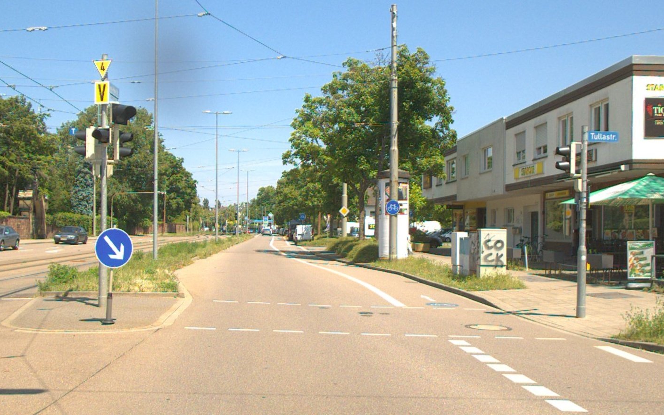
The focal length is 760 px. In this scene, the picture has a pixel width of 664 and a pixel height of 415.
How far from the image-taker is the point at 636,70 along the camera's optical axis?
84.7 ft

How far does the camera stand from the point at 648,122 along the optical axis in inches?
1017

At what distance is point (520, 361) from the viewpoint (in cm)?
978

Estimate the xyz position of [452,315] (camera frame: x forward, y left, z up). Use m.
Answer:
(15.09, -2.39, -2.04)

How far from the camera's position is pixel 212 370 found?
8517mm

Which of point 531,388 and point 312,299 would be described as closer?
point 531,388

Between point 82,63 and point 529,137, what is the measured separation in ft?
85.4

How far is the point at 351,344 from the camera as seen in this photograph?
10769 millimetres

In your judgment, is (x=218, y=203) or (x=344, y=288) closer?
(x=344, y=288)

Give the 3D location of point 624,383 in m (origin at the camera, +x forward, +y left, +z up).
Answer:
(8.52, -3.24, -1.86)

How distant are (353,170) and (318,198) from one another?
34.0m

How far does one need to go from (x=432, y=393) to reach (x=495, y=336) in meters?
4.98

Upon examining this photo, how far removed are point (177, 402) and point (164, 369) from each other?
162 centimetres

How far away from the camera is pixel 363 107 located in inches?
1633

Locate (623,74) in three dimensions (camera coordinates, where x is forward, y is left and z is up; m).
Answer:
(26.48, -9.97, 4.34)

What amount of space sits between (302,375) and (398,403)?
5.30ft

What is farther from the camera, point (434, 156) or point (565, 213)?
point (434, 156)

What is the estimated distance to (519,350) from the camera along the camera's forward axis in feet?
35.5

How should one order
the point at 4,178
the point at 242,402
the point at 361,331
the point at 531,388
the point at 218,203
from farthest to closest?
the point at 4,178 → the point at 218,203 → the point at 361,331 → the point at 531,388 → the point at 242,402

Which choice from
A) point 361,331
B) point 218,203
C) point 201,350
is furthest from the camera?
point 218,203

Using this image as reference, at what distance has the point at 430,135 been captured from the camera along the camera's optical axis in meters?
41.7

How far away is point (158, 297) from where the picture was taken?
16.2m

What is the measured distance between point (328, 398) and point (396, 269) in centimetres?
2384
